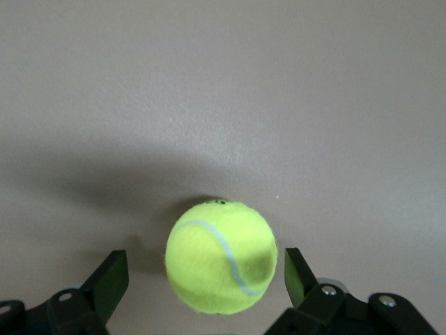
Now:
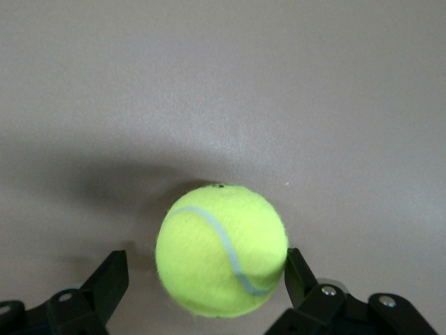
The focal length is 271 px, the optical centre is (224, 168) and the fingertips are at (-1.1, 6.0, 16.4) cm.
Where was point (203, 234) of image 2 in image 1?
[209, 245]
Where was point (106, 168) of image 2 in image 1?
[110, 172]
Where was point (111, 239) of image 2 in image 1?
[116, 233]
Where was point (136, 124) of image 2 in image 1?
[136, 131]
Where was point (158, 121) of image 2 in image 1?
[158, 129]
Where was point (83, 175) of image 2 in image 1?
[85, 177]
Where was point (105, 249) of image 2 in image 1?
[109, 243]
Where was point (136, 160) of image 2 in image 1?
[138, 165]
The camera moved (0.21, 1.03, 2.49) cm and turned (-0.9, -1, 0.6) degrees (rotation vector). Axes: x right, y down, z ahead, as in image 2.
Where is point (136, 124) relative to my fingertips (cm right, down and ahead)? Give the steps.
Same point in image 1: (136, 131)
Lens distortion: small
Without the rotation = (136, 131) rotated by (0.9, 1, -0.6) degrees = (141, 128)
Disparity in x = 141 - 136 = 5 px, too small to triangulate
Depth by eye ~ 15.7 cm
Right of the camera = (x - centre x) * depth / focal length = (136 - 224) * 15.7 / 271 = -5.1 cm
Down from the camera = (y - centre y) * depth / focal length = (124 - 168) * 15.7 / 271 = -2.5 cm
Offset = (right, down, depth) - fingertips = (-5.1, -2.5, 15.7) - (-1.1, 6.0, 16.4) = (-4.0, -8.5, -0.7) cm
Between the fingers? no
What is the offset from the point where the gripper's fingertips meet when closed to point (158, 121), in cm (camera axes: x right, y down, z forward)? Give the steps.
Same point in image 1: (158, 129)
Lens distortion: small
Without the rotation = (158, 129) rotated by (0.9, 1, -0.6) degrees = (162, 125)
Disparity in x = 162 - 158 = 4 px, too small to triangulate
Depth by eye ~ 15.8 cm
Right of the camera = (x - centre x) * depth / focal length = (158 - 224) * 15.8 / 271 = -3.8 cm
Down from the camera = (y - centre y) * depth / focal length = (121 - 168) * 15.8 / 271 = -2.7 cm
Offset = (right, down, depth) - fingertips = (-3.8, -2.7, 15.8) - (-1.1, 6.0, 16.4) = (-2.7, -8.7, -0.6) cm
Between the fingers? no
